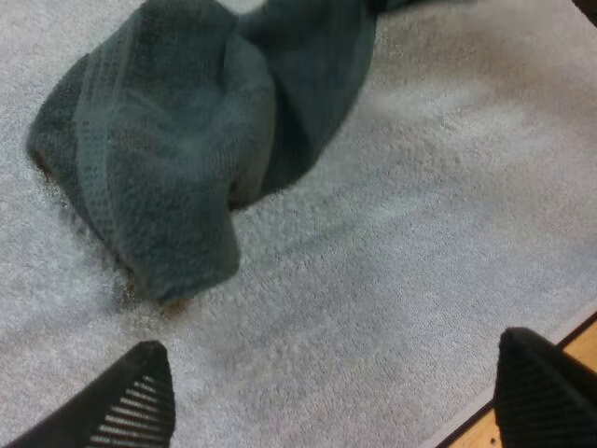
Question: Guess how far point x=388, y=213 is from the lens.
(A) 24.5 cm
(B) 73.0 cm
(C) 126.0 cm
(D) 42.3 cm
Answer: D

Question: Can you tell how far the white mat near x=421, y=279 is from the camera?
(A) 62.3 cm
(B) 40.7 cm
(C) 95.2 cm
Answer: B

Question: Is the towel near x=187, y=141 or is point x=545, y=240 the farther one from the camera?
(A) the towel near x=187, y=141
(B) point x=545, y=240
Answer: B

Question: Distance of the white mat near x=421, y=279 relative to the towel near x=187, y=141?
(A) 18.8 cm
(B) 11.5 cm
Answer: A

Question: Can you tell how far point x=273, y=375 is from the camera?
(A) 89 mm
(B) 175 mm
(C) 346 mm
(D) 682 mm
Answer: C

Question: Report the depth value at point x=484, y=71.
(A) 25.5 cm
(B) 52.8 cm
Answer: B

